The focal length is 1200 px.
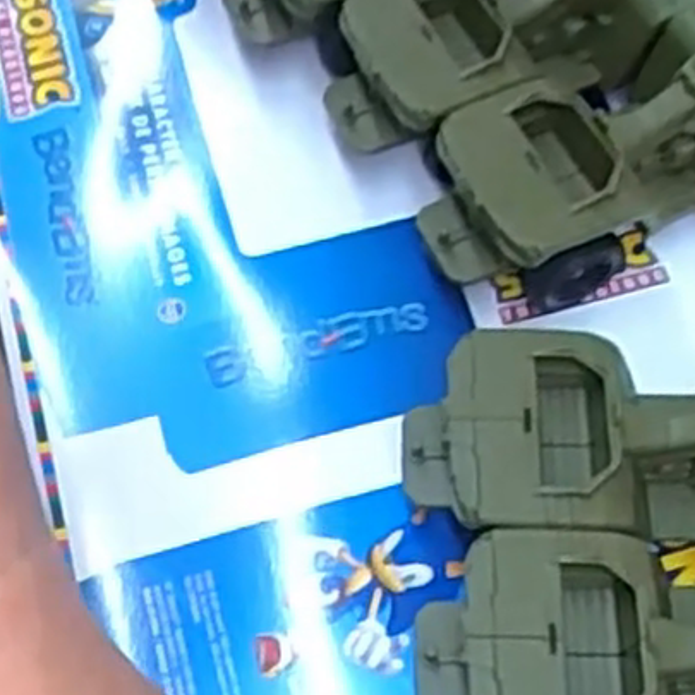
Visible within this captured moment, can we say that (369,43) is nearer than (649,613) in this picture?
No

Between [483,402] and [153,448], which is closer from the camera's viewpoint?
[483,402]

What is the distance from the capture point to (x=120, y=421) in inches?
20.52

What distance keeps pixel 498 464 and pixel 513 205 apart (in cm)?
11.5

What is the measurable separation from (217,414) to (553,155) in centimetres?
18.6

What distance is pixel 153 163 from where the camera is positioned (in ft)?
1.919

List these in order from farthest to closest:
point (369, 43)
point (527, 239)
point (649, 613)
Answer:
point (369, 43), point (527, 239), point (649, 613)

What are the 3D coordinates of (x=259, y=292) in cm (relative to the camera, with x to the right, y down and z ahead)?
(-4.0, -2.5, 54.9)

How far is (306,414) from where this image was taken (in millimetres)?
520

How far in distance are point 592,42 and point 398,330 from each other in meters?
0.168

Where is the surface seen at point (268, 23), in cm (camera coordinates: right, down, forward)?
(-3.9, -15.9, 58.8)

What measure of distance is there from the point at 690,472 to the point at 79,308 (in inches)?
10.79

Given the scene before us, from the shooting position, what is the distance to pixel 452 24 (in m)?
0.564

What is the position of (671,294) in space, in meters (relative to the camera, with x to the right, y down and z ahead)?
(0.147, -0.024, 0.549)

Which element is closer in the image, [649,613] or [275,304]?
[649,613]

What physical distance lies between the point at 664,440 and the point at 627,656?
7.9cm

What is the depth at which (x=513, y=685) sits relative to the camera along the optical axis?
40.4 cm

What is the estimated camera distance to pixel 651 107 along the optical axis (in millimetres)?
511

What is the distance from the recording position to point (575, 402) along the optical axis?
477 mm

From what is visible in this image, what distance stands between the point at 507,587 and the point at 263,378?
6.31 inches

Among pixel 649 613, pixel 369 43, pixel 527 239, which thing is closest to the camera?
pixel 649 613

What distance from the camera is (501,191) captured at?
496mm

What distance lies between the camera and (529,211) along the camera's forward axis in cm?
49.0
